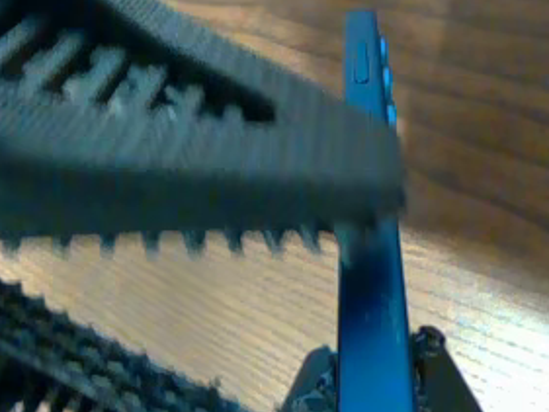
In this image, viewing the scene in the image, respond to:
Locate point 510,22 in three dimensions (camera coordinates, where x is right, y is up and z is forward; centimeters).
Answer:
(6.8, 5.3, 17.2)

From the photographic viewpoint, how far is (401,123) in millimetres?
195

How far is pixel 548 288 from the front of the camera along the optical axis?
0.161 metres

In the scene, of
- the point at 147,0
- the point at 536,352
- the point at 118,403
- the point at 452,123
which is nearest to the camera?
the point at 147,0

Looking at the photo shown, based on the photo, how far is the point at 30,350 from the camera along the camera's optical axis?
129 millimetres

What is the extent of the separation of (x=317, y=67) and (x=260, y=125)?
0.155m

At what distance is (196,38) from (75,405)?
79mm

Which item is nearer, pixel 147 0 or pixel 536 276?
pixel 147 0

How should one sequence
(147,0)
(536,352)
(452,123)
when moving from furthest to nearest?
1. (452,123)
2. (536,352)
3. (147,0)

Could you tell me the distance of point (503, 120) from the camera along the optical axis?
17.2 centimetres

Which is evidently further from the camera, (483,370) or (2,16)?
(483,370)

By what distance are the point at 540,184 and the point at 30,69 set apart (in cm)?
13.4

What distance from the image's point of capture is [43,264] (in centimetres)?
32.9

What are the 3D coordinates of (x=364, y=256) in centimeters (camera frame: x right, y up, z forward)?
(1.3, -0.7, 9.1)

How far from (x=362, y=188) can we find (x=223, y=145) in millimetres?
14

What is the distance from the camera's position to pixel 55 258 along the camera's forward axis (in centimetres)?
32.3

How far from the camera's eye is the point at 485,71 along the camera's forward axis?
17.7 cm

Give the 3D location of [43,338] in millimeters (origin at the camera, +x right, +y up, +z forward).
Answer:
(-44, -26, 131)

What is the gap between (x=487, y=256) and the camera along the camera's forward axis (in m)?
0.174

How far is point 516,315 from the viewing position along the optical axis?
0.167 meters

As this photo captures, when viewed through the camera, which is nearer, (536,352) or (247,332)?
(536,352)

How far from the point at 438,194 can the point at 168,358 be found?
135mm
